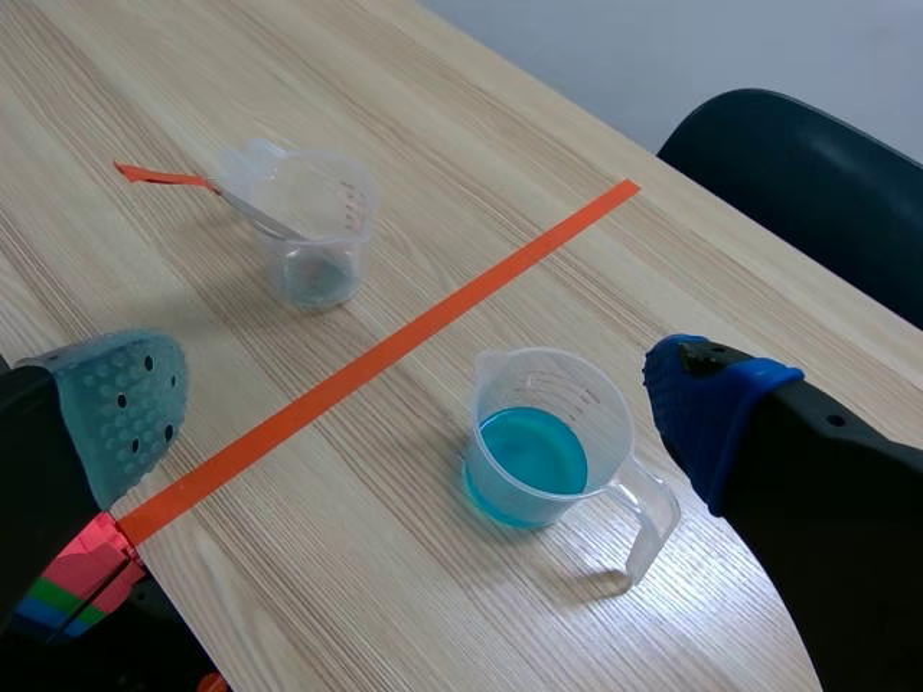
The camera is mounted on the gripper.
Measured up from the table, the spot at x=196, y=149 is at 0.0 inches.
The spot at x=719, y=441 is 11.0 inches above the table.
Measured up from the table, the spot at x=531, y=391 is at 2.0 inches.
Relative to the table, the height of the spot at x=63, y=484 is 10.6 inches.
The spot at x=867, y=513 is 11.8 inches above the table.
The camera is 14.1 inches above the table.
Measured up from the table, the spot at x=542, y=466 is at 0.7 inches.
